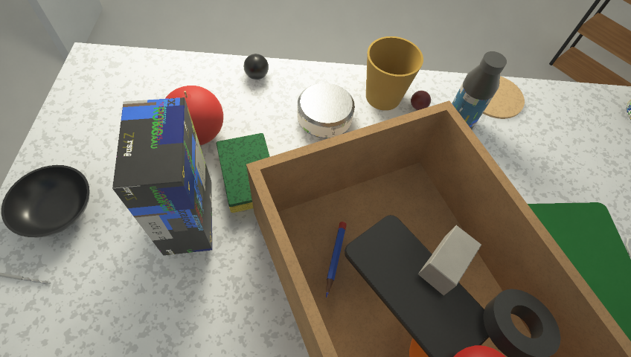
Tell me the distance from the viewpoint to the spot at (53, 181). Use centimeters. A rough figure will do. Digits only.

53

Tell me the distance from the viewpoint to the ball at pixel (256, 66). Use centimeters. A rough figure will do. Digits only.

63

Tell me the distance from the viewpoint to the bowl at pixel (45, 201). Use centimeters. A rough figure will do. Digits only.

53

